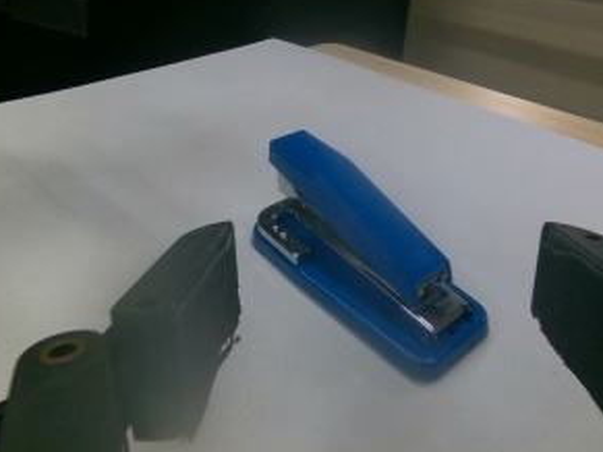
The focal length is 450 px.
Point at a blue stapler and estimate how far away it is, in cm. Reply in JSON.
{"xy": [334, 235], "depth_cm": 22.0}
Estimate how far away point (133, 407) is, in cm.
6.7
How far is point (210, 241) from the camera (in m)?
0.09
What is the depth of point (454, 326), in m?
0.20
